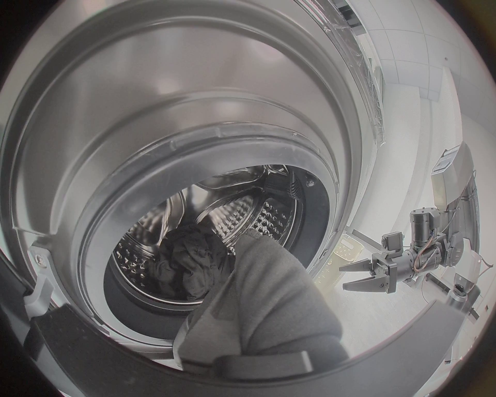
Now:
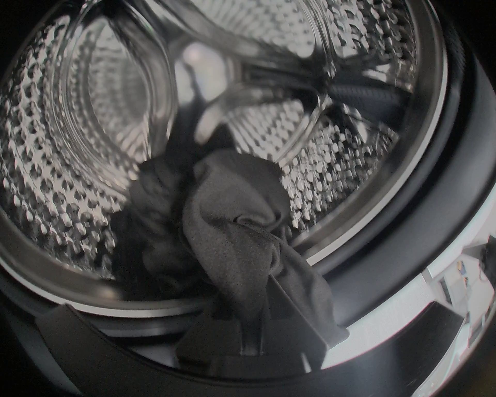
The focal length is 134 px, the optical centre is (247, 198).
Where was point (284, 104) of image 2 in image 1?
[242, 198]
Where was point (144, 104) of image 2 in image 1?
[166, 209]
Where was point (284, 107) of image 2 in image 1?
[243, 199]
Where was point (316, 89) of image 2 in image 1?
[258, 186]
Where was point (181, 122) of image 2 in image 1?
[186, 219]
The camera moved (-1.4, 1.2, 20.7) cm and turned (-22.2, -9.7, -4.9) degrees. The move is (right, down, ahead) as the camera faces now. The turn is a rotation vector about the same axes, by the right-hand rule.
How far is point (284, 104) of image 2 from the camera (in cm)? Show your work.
Same point in image 1: (242, 198)
Lens distortion: too large to triangulate
Depth ≈ 22.6 cm
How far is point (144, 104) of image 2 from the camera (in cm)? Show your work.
Same point in image 1: (166, 209)
Lens distortion: too large to triangulate
Depth ≈ 12.9 cm
